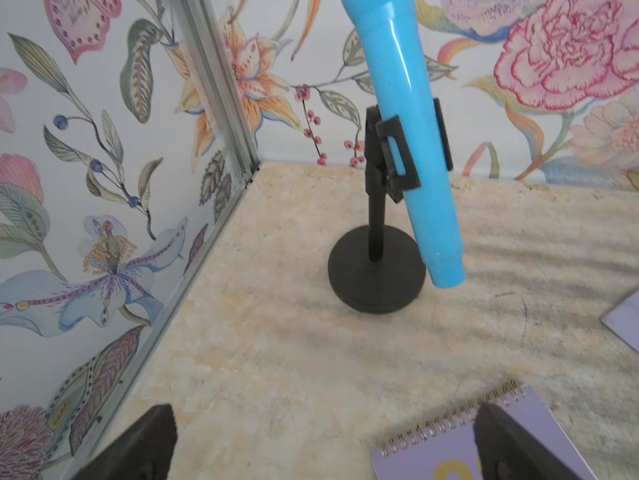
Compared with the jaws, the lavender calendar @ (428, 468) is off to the right.
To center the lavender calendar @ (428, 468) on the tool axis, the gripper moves 0.077 meters to the right and 0.166 meters down.
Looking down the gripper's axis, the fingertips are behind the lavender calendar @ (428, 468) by 0.084 meters.
